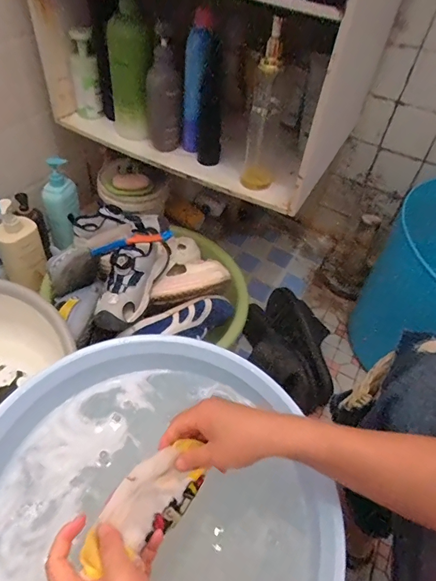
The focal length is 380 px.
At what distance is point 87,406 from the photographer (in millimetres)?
488

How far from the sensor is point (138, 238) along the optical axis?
65.9cm

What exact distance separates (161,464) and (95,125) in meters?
0.734

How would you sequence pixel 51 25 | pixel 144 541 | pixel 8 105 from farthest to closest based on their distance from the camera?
pixel 8 105
pixel 51 25
pixel 144 541

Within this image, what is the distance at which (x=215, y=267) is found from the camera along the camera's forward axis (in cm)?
75.3

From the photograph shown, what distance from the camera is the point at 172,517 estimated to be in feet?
1.137

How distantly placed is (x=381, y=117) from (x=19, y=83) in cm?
82.0

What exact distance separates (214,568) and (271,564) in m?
0.058

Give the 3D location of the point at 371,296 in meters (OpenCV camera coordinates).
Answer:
(0.382, 0.015, 0.952)

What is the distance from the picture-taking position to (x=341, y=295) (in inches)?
41.13

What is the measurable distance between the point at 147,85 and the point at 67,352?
517 millimetres

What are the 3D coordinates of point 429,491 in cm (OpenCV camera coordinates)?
(17.7, 16.8, 31.9)

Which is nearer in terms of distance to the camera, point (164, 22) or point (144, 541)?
point (144, 541)

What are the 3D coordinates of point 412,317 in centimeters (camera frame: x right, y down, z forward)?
(39.4, 5.5, 77.2)

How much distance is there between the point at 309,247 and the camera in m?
1.157

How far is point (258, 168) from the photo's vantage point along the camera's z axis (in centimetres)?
72.6

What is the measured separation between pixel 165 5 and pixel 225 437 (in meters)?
0.666

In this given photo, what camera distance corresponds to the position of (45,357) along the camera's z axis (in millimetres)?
710

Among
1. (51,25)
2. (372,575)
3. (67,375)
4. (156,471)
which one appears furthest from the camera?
(51,25)

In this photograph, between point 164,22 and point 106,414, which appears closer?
point 106,414

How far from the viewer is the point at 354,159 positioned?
100.3 centimetres

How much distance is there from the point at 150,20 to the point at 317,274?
28.15 inches

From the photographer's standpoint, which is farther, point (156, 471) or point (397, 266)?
point (397, 266)
